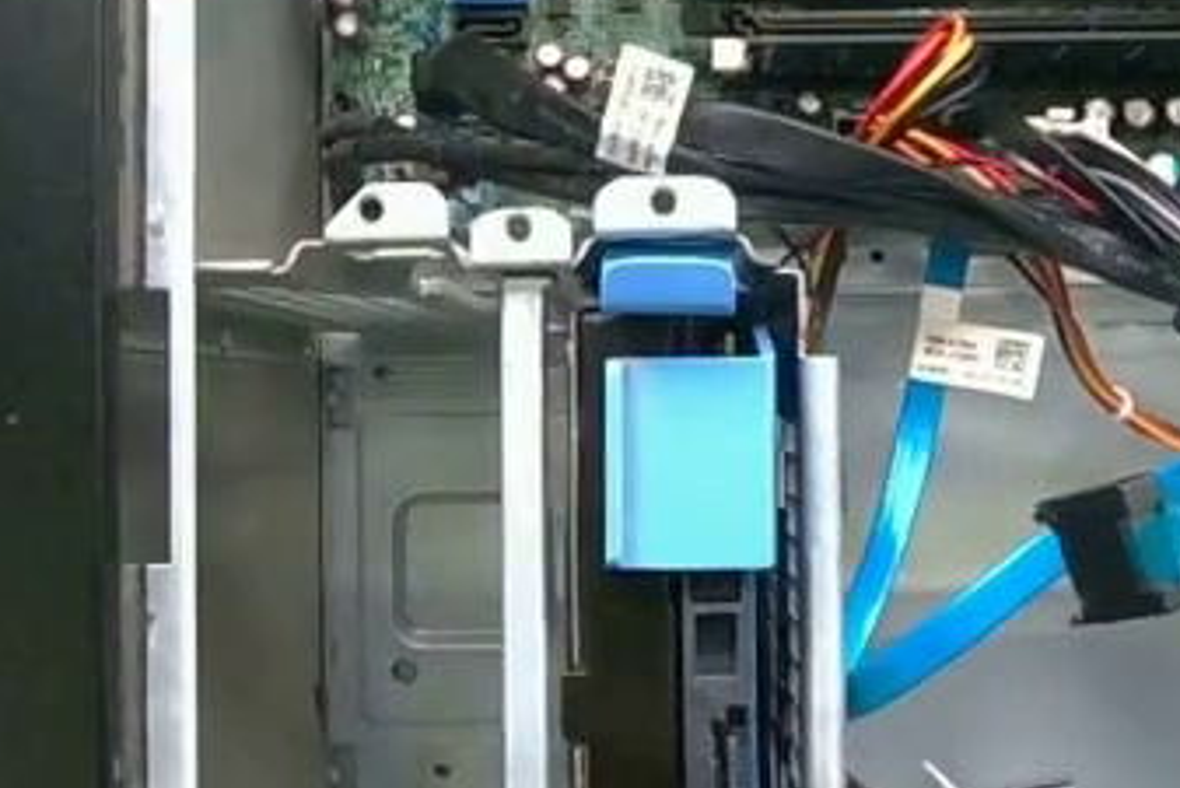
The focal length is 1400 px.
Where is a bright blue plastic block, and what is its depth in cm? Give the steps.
Location: (688, 418)
Edges: (689, 358), (689, 569)
Apparent size = 569 - 358 = 211 px
Real size ≈ 2.6 cm
Distance from the camera = focal length · real size / apparent size = 1400 · 2.6 / 211 = 17.3 cm
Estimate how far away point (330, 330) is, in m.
0.312
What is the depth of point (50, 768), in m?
0.154
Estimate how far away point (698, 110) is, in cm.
23.9
